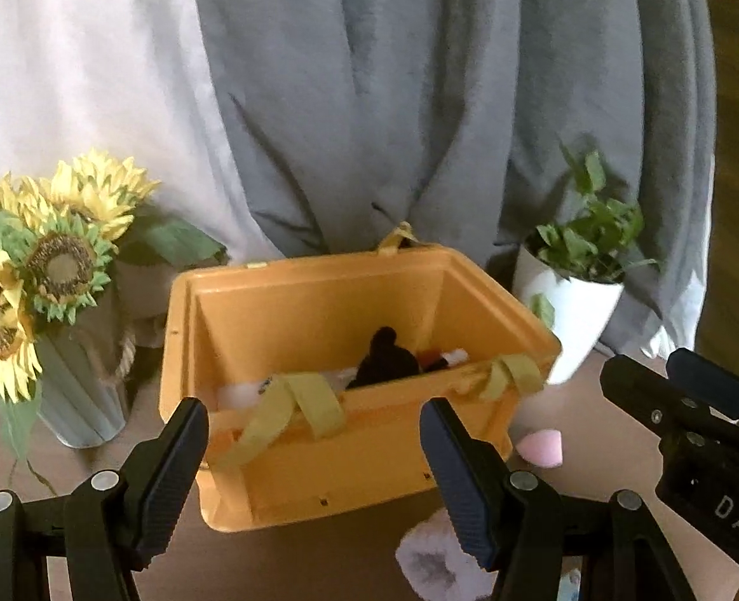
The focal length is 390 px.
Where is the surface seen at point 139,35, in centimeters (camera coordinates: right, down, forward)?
(-19.5, -24.2, 24.5)

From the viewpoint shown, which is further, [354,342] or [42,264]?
[354,342]

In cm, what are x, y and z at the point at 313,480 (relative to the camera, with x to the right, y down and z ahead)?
(-3.9, 13.7, 27.4)

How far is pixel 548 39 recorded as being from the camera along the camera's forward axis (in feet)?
1.206

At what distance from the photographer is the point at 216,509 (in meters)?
0.253

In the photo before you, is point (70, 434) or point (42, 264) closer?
point (42, 264)

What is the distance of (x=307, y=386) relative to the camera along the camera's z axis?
21.0cm

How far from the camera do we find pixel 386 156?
0.420 metres

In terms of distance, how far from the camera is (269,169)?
438mm

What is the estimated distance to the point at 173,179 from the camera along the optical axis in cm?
34.3

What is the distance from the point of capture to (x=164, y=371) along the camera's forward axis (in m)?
0.220

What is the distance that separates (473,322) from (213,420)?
0.263 meters

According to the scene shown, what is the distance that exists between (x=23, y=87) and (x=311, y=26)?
0.294 m

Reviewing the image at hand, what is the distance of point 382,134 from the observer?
0.399 m

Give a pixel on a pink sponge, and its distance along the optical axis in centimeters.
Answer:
(541,447), 34.0 centimeters

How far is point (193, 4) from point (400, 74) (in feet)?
0.803

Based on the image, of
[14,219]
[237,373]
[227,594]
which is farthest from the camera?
[237,373]

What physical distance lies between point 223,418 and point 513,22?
0.439m
